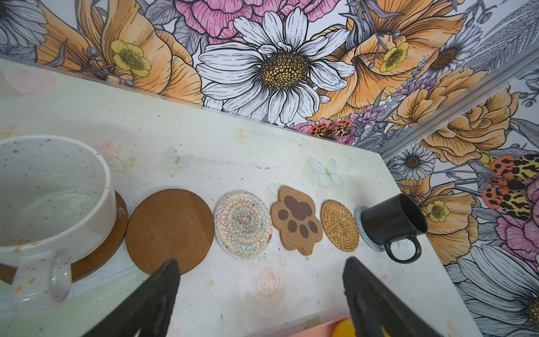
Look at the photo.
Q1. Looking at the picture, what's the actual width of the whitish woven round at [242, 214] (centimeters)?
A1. approximately 9.8 centimeters

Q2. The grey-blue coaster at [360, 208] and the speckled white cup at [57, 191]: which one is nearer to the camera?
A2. the speckled white cup

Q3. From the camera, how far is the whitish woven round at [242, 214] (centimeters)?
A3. approximately 31.9 centimeters

